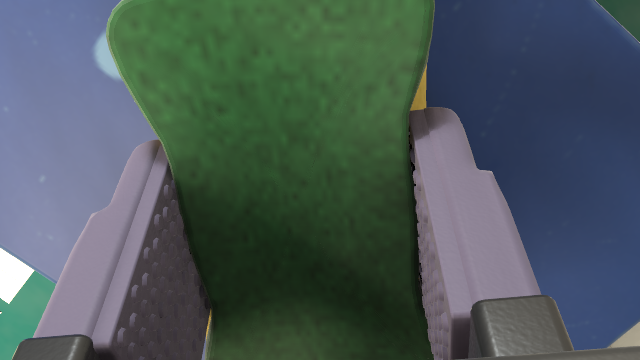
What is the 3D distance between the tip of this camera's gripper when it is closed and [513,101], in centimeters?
6.0

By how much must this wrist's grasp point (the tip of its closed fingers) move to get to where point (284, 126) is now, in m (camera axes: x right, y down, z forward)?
(-0.003, -0.012, -0.021)

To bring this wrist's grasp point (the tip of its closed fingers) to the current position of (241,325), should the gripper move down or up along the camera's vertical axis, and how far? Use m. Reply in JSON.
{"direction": "down", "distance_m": 0.032}

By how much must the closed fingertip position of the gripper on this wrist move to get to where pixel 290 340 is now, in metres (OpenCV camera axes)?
(-0.003, 0.036, -0.001)

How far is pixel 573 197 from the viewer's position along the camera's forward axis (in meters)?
0.151

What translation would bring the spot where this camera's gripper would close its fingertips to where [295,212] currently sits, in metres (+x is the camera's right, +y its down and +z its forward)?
(-0.001, 0.005, -0.014)

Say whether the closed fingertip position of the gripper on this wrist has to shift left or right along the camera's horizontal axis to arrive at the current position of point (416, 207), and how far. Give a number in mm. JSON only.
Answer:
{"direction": "right", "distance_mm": 24}

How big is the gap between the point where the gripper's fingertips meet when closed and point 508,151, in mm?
58

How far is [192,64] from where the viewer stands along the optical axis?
106 millimetres

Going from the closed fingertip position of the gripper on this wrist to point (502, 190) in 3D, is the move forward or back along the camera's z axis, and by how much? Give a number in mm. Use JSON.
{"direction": "forward", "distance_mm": 20}

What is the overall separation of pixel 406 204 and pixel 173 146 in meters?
0.048

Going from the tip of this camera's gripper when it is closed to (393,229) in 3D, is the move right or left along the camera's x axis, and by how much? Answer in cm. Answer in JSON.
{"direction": "right", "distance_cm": 1.9}

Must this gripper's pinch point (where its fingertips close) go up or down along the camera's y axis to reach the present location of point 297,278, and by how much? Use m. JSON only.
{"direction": "down", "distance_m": 0.020}

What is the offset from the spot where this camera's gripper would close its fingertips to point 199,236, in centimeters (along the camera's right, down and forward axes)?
(-2.2, 1.0, -1.4)

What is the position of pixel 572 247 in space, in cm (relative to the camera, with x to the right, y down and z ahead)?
(7.2, 1.9, 15.6)

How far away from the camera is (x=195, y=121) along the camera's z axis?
10.9cm

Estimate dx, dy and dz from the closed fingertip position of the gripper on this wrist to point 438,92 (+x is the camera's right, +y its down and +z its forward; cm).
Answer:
(3.5, -2.5, 1.2)

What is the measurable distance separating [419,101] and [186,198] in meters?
0.056

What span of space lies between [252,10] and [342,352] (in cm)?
8.0

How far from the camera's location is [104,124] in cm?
15.1
